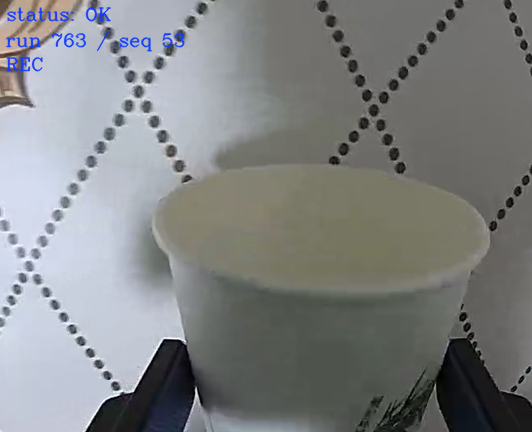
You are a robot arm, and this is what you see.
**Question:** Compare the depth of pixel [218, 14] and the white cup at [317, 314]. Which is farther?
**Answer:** Pixel [218, 14]

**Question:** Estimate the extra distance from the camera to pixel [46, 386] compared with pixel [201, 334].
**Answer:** 2.4 inches

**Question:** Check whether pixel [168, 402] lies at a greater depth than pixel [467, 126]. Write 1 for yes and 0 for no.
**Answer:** 0

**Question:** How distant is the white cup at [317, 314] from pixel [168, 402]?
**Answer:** 1.6 inches

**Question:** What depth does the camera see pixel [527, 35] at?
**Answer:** 5.6 inches

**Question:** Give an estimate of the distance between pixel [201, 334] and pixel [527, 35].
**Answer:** 5.4 inches

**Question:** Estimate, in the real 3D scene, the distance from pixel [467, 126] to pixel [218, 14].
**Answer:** 3.3 inches

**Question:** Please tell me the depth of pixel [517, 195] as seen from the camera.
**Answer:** 6.2 inches

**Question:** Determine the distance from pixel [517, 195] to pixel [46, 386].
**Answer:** 6.9 inches

